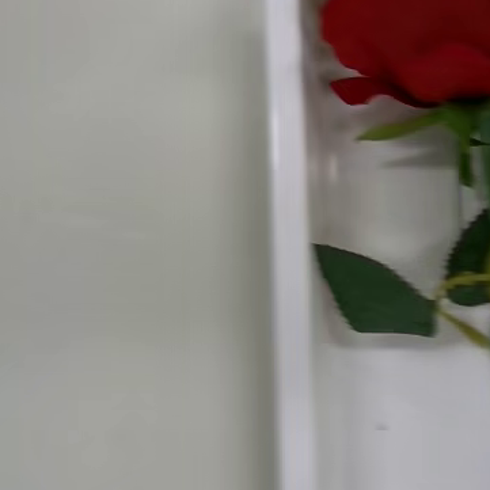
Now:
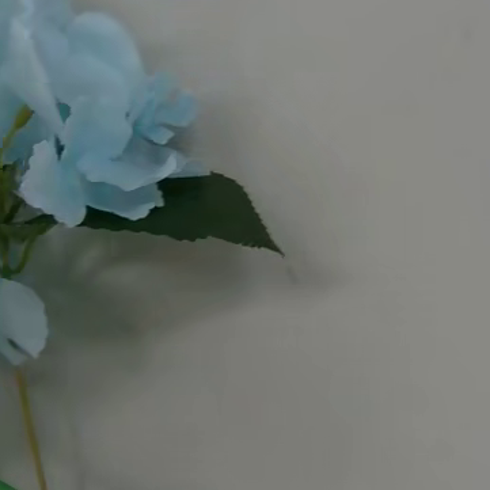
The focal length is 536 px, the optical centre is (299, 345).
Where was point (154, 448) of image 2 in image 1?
out of view
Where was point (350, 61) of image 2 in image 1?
out of view
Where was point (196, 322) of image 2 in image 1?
out of view
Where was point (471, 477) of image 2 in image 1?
out of view
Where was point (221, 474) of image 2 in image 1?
out of view
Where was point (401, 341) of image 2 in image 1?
out of view
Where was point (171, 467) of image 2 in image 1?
out of view
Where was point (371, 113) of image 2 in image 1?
out of view
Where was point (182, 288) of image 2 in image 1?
out of view
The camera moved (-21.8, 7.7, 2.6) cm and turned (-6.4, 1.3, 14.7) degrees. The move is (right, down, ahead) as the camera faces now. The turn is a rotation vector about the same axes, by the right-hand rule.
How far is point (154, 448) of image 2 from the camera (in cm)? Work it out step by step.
In image 1: out of view, so can't triangulate
Estimated depth: about 26.1 cm
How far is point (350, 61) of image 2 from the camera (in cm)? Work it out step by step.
In image 1: out of view, so can't triangulate
Estimated depth: about 22.0 cm
